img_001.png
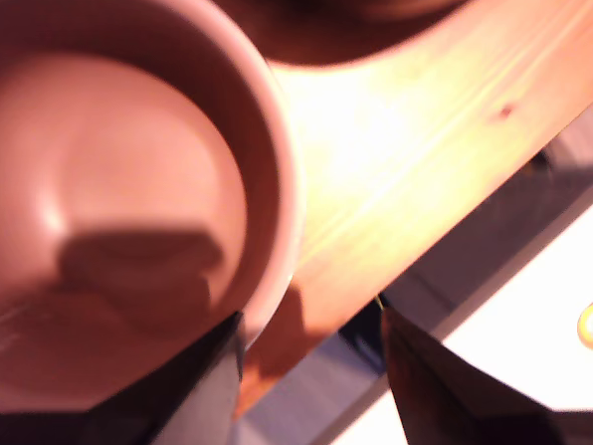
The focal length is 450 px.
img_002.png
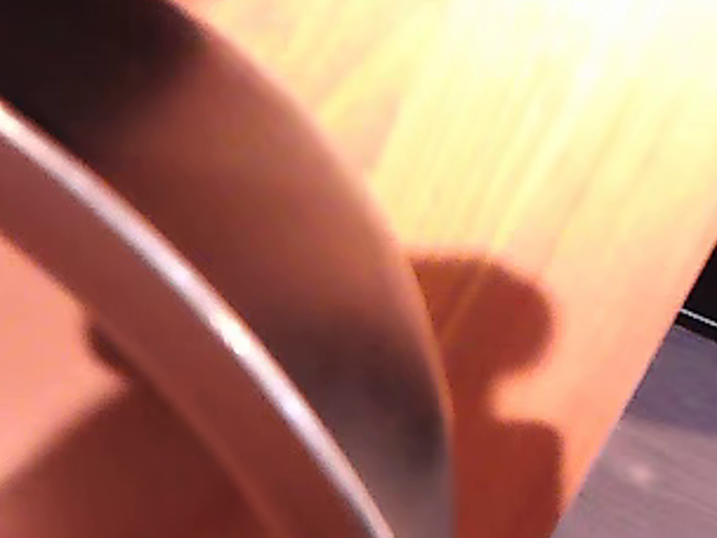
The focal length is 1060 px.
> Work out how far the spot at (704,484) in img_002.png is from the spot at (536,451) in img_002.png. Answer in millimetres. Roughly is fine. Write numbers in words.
Eight hundred seventy-one millimetres.
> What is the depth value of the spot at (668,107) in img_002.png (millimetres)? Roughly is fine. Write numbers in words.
Two hundred sixty-nine millimetres.
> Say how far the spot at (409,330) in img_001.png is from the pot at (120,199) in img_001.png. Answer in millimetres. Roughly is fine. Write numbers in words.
One hundred eighty-seven millimetres.
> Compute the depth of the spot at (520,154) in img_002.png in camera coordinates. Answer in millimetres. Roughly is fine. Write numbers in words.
Two hundred seventy-six millimetres.
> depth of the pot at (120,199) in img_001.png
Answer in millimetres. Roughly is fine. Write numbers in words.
Two hundred forty-eight millimetres.
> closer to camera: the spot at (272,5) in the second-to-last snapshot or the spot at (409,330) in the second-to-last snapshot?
The spot at (409,330) in the second-to-last snapshot.
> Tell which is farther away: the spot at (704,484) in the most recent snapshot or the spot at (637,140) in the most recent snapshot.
The spot at (704,484) in the most recent snapshot.
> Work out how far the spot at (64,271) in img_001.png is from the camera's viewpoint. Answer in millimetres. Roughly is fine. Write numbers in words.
Two hundred forty-two millimetres.
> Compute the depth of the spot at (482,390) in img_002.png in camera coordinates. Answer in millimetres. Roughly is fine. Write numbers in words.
Two hundred eighty-nine millimetres.
